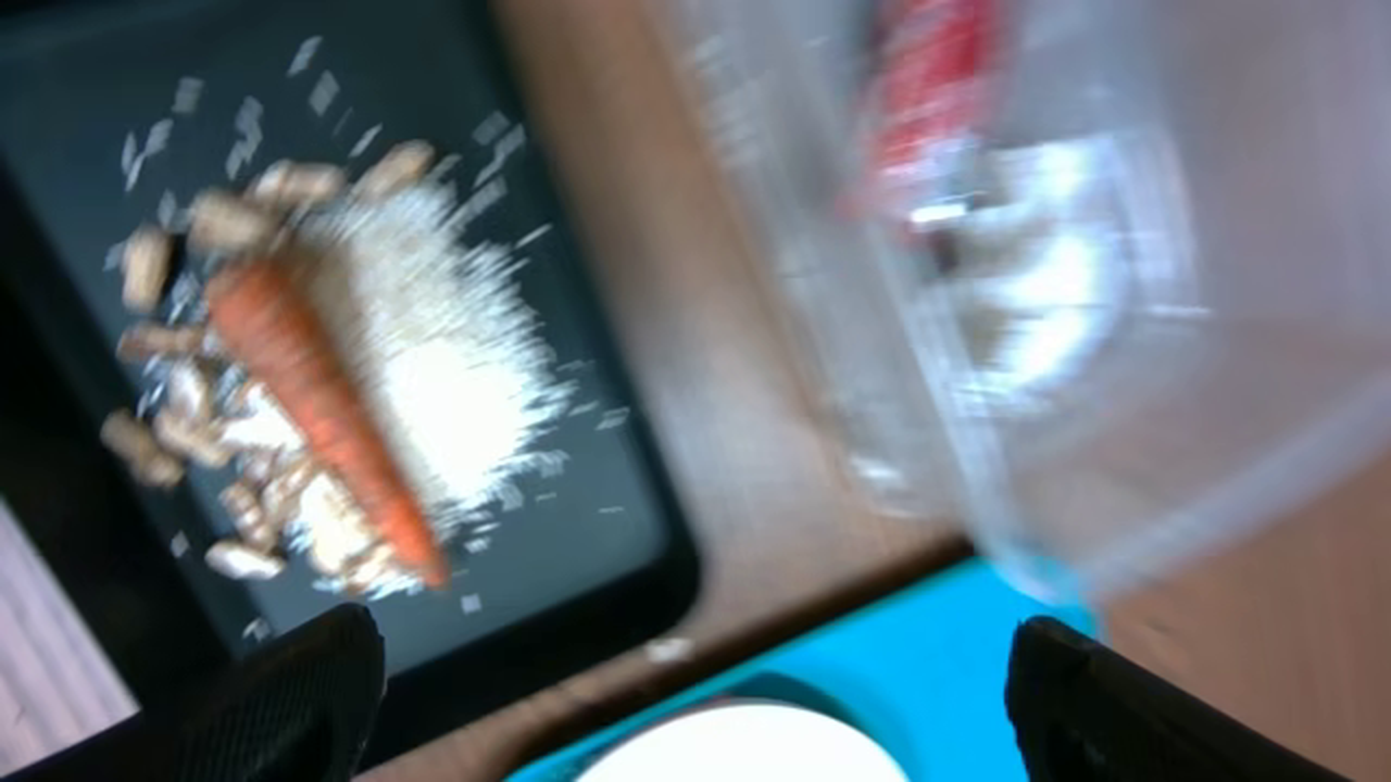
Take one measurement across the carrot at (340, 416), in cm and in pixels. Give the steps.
Actual size ≈ 11.1 cm
Edge pixels: (222, 269), (429, 527)
Apparent size = √((429 − 222)² + (527 − 269)²) = 331 px
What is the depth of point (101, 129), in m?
0.221
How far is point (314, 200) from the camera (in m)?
0.236
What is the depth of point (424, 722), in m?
0.280
